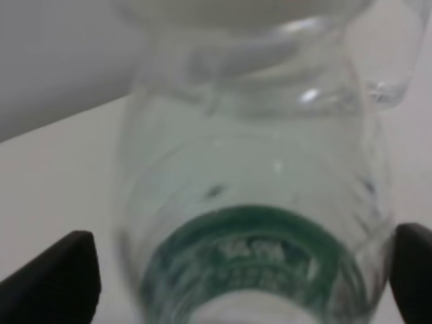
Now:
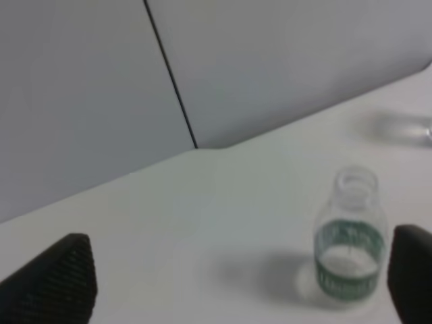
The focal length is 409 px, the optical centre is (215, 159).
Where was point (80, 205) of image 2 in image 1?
out of view
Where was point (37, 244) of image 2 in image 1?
out of view
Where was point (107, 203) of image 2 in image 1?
out of view
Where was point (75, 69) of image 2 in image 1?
out of view
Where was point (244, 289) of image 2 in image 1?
out of view
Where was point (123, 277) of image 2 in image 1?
out of view
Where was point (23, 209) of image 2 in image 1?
out of view
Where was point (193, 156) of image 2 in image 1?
out of view
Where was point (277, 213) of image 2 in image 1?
[75, 199]
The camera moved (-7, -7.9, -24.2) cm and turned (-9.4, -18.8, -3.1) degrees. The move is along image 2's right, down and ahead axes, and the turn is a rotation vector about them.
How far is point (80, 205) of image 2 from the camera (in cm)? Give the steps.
In image 1: out of view, so can't triangulate
Depth ≈ 54.3 cm
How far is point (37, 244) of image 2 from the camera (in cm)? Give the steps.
In image 1: out of view, so can't triangulate
Depth ≈ 50.8 cm
